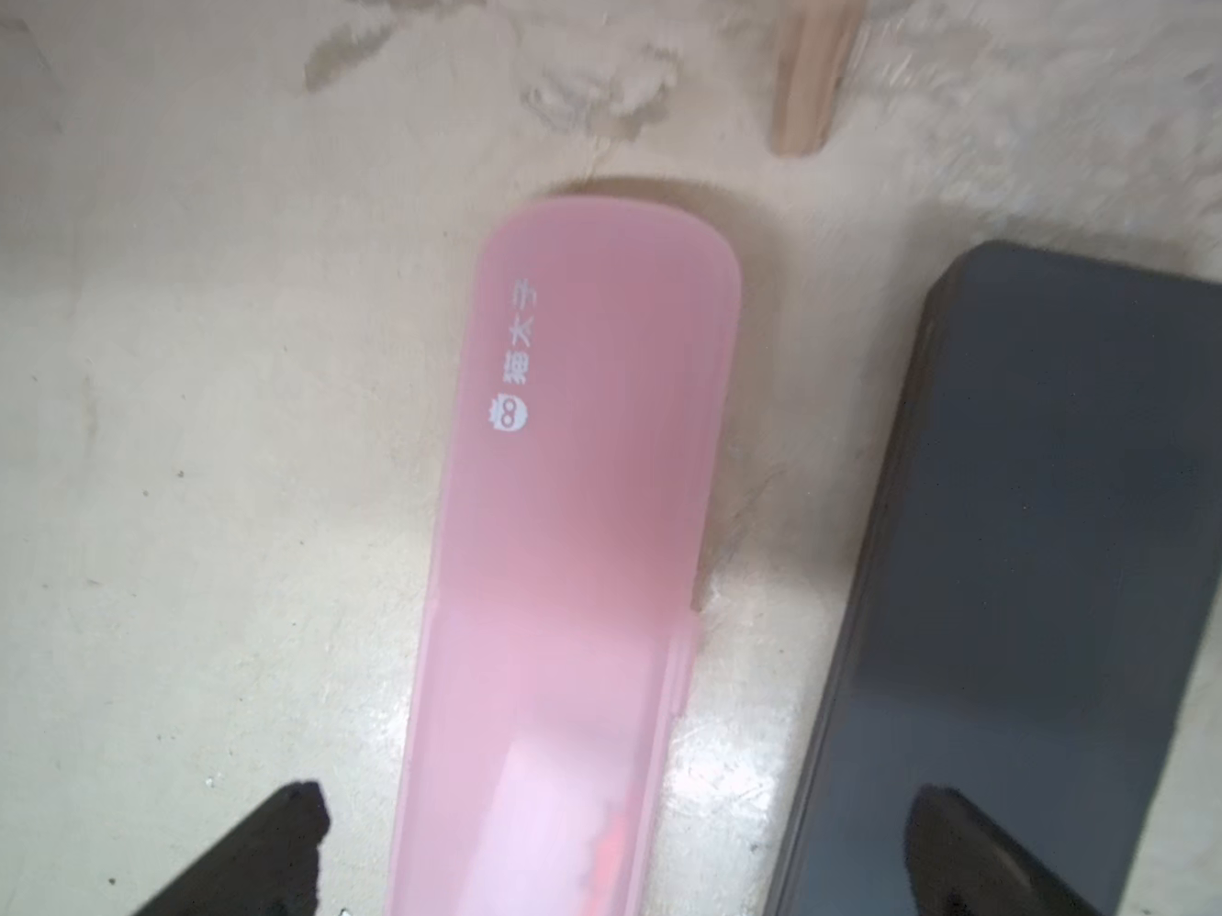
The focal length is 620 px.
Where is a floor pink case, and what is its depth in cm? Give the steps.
Location: (561, 624)
Endpoints: (428, 596), (696, 634)
Apparent span = sqrt((696 - 428)^2 + (634 - 596)^2) = 271 px
Physical span: about 8.0 cm
Distance = focal length * physical span / apparent span = 620 * 8.0 / 271 = 18.3 cm
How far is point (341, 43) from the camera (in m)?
0.198
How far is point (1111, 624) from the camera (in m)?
0.139
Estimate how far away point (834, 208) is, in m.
0.172
